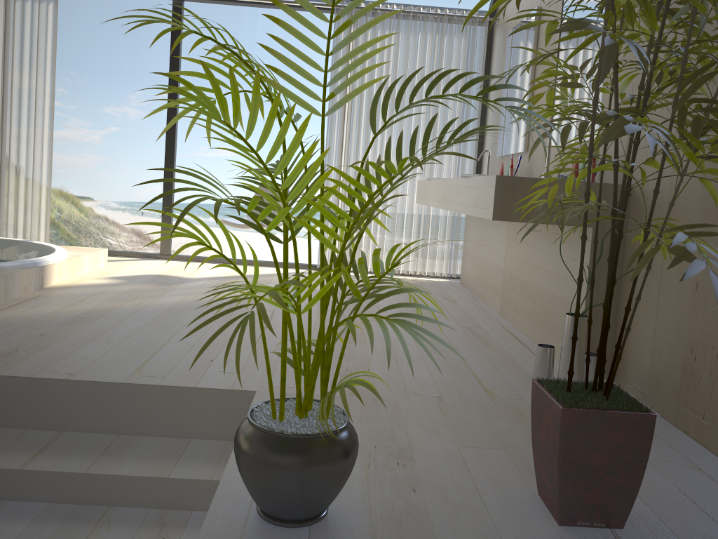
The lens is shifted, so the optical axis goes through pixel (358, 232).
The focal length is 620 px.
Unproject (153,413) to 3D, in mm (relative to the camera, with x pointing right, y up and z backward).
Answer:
(-668, -590, -2021)

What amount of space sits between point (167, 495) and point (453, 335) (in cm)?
164

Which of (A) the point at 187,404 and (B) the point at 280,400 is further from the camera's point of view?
(A) the point at 187,404

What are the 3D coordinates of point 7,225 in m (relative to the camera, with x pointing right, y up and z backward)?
(-2.71, 0.05, -4.78)

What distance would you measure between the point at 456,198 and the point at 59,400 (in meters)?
2.01

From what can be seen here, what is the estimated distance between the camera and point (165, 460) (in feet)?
6.12

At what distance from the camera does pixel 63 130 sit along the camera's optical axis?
1347cm

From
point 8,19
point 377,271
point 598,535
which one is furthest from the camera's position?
point 8,19

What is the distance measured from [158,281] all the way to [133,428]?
6.62ft

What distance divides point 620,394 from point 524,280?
1.87m

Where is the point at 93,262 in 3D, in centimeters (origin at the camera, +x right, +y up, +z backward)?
(-178, -20, -417)

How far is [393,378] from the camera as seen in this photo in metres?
2.28

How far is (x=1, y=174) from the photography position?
4771mm

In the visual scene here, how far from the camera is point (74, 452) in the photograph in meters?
1.88

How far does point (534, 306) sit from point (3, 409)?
7.47 feet

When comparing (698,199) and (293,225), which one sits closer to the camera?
(293,225)

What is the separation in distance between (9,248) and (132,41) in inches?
436

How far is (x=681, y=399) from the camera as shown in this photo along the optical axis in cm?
197

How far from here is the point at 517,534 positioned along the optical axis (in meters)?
1.28

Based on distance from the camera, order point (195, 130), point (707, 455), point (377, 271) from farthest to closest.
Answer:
point (195, 130) → point (707, 455) → point (377, 271)

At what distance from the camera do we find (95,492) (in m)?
1.76

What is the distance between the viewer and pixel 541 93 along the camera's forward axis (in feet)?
5.15

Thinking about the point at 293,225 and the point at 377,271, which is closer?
the point at 377,271
